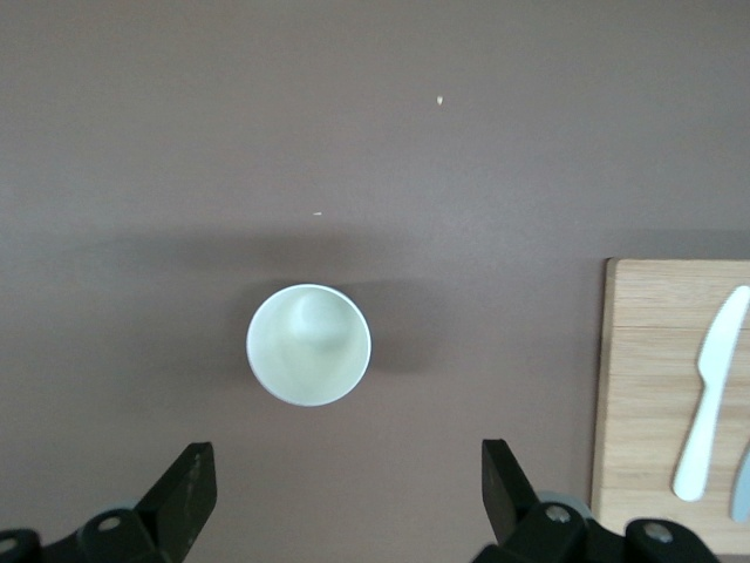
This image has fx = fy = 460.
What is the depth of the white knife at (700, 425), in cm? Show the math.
True span ≈ 16.9 cm
Endpoints: (682, 500), (734, 288)
Apparent span = √((734 - 682)² + (500 - 288)²) = 218 px
Distance from the camera = focal length · true span / apparent span = 460 · 16.9 / 218 = 35.7 cm
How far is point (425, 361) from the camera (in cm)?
35.6
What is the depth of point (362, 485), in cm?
36.5
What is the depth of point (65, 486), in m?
0.36
